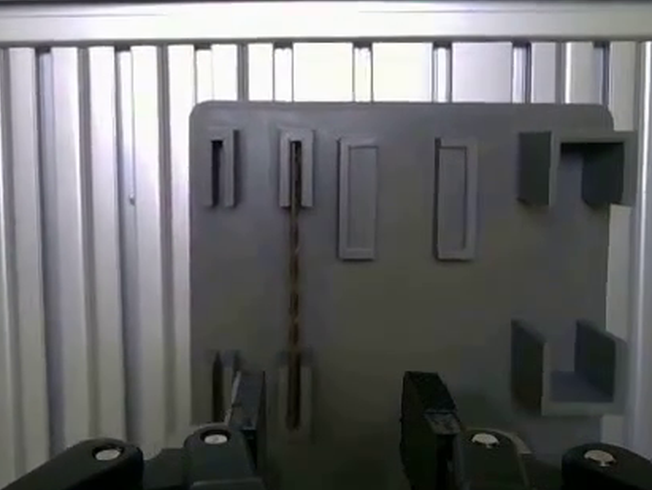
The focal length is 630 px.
**Question:** please estimate depth for the long thin black memory stick at (x=292, y=265)
**Answer:** 30.7 centimetres.

**Question:** what depth is the grey plastic fixture plate at (x=471, y=321) at
**Answer:** 31.9 centimetres.

**Question:** Is point (x=70, y=279) in excess of 10 centimetres from the lens? Return a boolean.
**Answer:** True

